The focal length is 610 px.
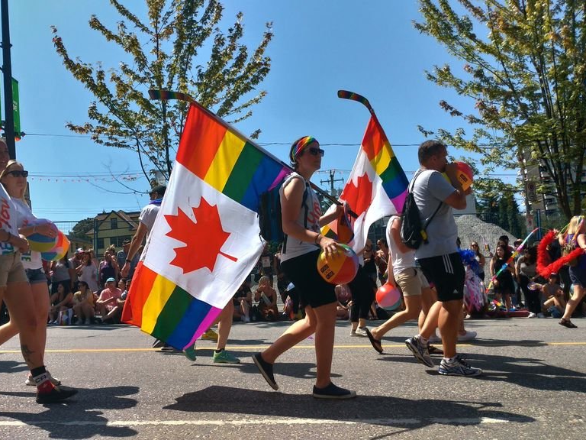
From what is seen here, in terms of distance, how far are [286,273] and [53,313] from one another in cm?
1013

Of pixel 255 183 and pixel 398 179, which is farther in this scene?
pixel 398 179

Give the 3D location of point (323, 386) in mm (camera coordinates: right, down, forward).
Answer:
(213, 1153, 4238)

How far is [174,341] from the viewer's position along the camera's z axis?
4705 mm

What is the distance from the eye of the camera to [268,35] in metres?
17.2

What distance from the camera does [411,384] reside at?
4.73 m

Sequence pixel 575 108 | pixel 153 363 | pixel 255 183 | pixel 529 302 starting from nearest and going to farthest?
pixel 255 183
pixel 153 363
pixel 529 302
pixel 575 108

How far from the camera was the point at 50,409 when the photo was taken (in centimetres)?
417

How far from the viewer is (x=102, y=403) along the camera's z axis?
14.1 ft

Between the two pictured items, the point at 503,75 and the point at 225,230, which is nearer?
the point at 225,230

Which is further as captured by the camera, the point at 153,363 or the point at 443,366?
the point at 153,363

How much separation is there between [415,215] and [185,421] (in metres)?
2.53

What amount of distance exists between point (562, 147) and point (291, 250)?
13529 millimetres

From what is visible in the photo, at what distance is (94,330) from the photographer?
418 inches

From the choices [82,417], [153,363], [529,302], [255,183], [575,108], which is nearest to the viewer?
[82,417]

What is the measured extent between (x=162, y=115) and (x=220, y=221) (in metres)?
12.3

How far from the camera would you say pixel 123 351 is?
7008 millimetres

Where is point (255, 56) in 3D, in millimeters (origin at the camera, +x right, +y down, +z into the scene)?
(-1065, -4572, 17014)

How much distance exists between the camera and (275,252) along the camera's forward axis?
16249mm

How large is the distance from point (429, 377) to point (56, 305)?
1045 cm

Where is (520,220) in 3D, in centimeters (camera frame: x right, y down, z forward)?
(743, 1, 2033)

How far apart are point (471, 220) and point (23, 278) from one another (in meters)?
17.3

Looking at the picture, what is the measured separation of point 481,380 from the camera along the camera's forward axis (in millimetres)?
4869
